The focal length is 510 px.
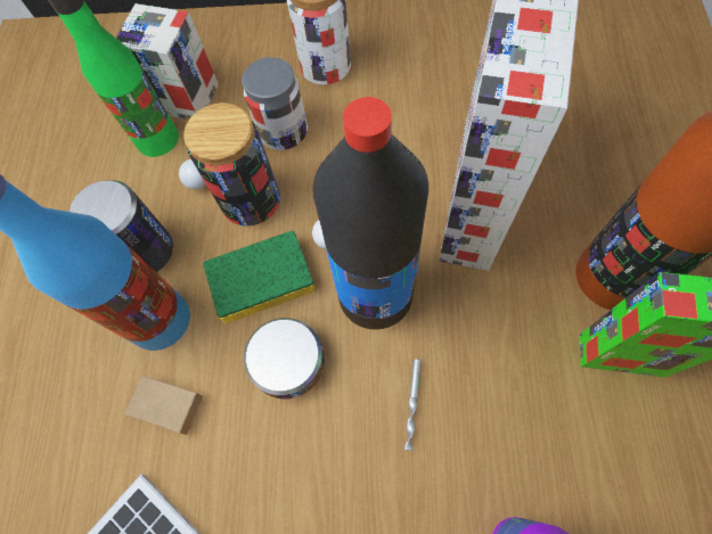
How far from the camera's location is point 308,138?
0.693 meters

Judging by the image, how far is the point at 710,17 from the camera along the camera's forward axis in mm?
1824

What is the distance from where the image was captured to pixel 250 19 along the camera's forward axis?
789 millimetres

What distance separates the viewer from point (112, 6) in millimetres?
897

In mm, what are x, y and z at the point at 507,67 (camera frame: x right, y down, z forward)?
(107, -141, 362)

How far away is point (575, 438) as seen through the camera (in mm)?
522

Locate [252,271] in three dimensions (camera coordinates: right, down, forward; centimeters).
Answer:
(-12.1, 0.6, 58.6)

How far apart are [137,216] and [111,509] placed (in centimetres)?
30.2

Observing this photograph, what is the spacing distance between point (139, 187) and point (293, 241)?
24.1 centimetres

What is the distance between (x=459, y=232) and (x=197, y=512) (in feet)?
1.301

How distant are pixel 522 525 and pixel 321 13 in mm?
590

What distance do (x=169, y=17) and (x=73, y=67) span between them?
24.6 cm

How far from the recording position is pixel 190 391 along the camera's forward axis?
1.772 feet

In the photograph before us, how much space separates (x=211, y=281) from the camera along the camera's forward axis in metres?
0.583

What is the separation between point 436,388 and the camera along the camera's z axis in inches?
21.63

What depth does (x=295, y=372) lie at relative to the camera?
529 mm

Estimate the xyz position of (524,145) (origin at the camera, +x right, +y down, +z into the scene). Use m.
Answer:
(0.128, -0.093, 0.389)

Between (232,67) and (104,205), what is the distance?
326mm
